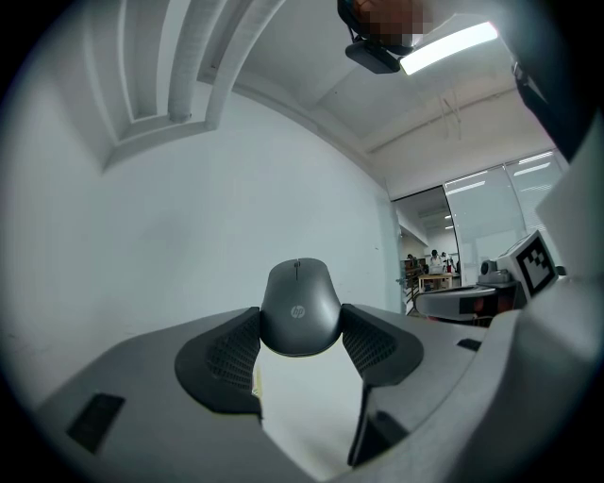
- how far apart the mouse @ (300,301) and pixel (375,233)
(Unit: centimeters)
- 167.0 centimeters
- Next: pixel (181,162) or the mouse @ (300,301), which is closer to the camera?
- the mouse @ (300,301)
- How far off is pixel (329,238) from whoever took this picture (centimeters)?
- 103.1 centimeters
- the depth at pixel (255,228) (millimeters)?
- 702 millimeters
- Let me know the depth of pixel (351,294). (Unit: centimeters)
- 109.7 centimeters
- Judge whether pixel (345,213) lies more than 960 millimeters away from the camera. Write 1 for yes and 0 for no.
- 1
